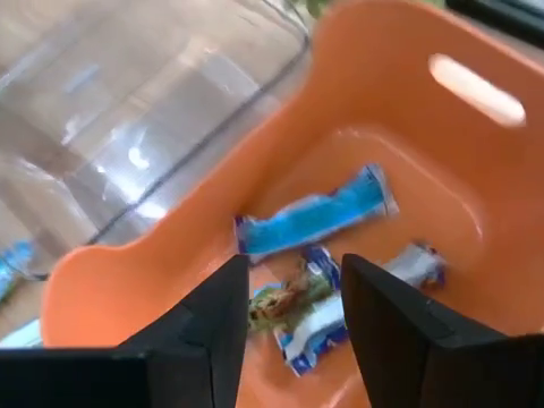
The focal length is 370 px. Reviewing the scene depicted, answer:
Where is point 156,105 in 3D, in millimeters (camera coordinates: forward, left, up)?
(358, 114, 97)

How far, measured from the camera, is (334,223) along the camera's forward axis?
28.1 cm

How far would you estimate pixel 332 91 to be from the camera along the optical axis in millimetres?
274

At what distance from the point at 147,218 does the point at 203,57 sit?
0.563 feet

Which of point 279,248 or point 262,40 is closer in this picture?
point 279,248

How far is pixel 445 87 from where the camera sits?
0.790 ft

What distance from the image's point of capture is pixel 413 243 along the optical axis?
285 millimetres

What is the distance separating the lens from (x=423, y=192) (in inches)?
11.64

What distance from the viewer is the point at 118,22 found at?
15.65 inches

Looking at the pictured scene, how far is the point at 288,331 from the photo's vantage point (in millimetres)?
263

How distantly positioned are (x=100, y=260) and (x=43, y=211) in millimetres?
162

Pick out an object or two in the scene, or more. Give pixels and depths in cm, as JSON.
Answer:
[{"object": "silver-white bar", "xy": [414, 266], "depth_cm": 27.0}, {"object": "brown-gold bar", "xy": [290, 305], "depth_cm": 27.0}, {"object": "blue bar", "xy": [316, 215], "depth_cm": 28.3}]

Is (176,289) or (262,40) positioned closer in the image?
(176,289)

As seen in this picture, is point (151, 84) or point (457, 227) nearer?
point (457, 227)

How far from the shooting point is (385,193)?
0.287m

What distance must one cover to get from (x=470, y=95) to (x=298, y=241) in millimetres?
150

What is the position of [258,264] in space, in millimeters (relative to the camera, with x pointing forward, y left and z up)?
(292, 11, -48)

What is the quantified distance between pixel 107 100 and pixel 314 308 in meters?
0.287
